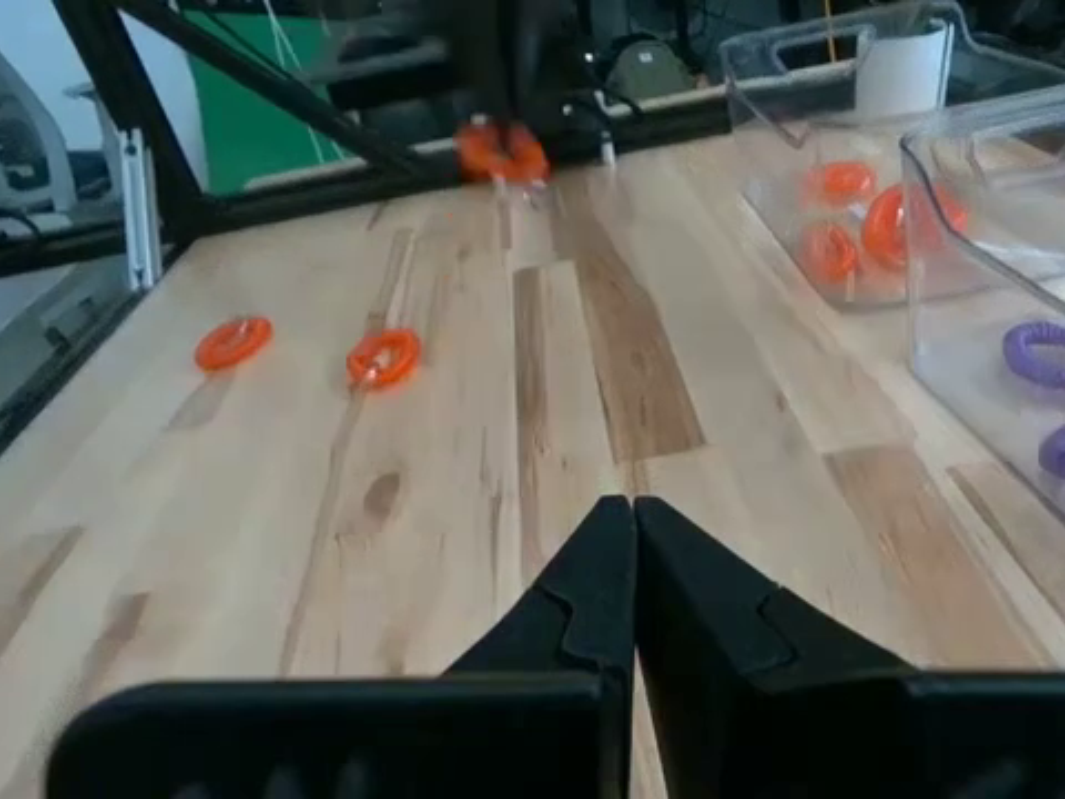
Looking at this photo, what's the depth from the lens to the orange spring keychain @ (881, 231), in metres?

~0.429 m

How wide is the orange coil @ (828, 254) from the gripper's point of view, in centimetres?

~3.1 cm

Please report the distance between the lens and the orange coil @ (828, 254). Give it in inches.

~17.1 in

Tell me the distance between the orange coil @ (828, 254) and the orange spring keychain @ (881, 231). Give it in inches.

~1.3 in

